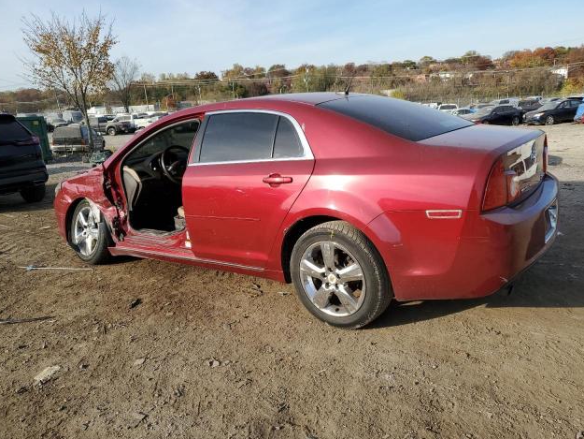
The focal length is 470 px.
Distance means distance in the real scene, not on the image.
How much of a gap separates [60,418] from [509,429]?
7.51 ft

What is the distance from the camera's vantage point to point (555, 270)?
387cm

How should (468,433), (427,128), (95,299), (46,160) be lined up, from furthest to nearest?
(46,160) > (95,299) > (427,128) > (468,433)

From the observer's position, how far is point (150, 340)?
3307 millimetres

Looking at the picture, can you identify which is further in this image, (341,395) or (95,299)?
(95,299)

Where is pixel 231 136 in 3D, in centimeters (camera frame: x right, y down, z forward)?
(-48, -66, 372)

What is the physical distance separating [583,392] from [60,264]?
15.9 ft

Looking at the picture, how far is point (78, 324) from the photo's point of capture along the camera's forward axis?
362 cm

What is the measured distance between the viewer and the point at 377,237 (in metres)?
2.89

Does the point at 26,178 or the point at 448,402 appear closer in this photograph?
the point at 448,402

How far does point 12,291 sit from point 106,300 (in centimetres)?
106

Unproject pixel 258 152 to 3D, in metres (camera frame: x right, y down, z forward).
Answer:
(-0.25, -0.50, 3.50)

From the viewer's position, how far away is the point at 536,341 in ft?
9.54

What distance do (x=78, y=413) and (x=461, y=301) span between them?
8.68ft

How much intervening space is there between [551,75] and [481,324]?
66.1 meters

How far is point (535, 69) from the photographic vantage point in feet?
198

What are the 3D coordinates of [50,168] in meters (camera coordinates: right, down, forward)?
(-7.73, -1.62, 15.01)

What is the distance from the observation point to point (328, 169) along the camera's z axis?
10.1ft

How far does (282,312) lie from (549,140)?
1530 centimetres

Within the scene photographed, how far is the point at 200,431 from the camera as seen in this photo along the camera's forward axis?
2.34 metres

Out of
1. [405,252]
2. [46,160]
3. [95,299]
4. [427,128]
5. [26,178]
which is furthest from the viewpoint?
[46,160]

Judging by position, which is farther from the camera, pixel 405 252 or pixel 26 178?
pixel 26 178

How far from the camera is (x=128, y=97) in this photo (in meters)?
61.2
